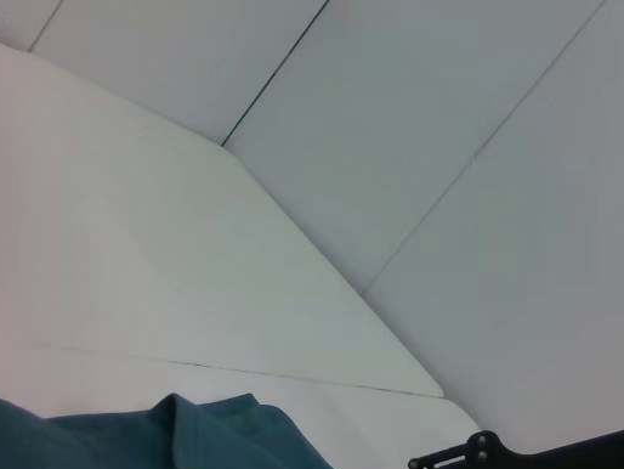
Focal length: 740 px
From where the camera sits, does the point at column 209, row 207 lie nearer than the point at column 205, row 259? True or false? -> false
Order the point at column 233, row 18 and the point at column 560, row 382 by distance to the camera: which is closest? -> the point at column 560, row 382
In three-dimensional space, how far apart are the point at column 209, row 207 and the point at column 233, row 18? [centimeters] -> 34.1 cm
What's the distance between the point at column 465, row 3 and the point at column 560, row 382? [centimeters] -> 52.8 cm
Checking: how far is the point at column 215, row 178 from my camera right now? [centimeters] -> 105.0 cm
